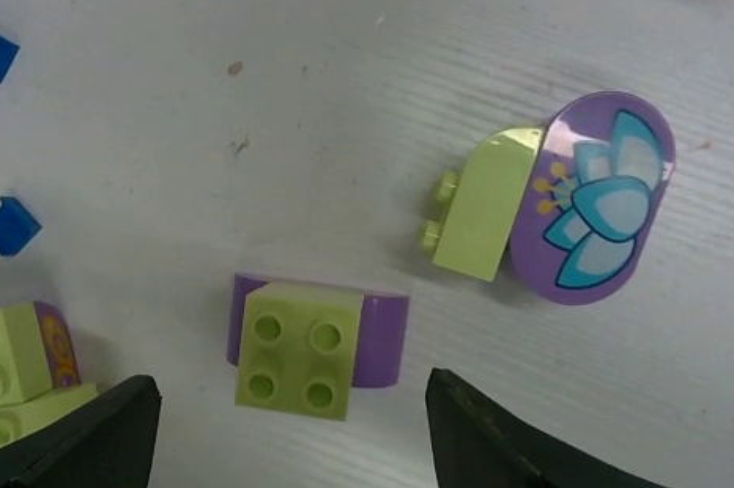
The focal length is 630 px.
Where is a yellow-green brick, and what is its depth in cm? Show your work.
Pixel: (301, 328)
Edges: (241, 341), (355, 357)
Size in the image = sqrt((355 - 241)^2 + (357 - 341)^2) = 115 px
Physical size: about 3.1 cm
Distance = focal length * physical size / size in the image = 630 * 3.1 / 115 = 17.0 cm
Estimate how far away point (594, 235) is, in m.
0.182
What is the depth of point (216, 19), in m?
0.216
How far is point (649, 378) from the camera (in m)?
0.216
